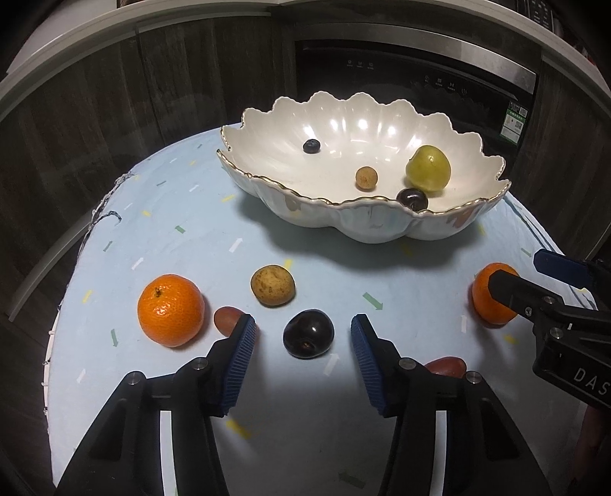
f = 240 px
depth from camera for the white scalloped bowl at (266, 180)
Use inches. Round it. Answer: 5 in or so.
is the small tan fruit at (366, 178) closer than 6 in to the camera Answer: Nope
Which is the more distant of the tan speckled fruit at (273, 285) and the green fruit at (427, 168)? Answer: That would be the green fruit.
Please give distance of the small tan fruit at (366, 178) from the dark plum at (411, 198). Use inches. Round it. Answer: It's about 2 in.
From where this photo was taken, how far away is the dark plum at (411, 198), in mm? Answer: The dark plum at (411, 198) sits about 176 mm away.
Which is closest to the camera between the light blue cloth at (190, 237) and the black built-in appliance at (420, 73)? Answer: The nearer one is the light blue cloth.
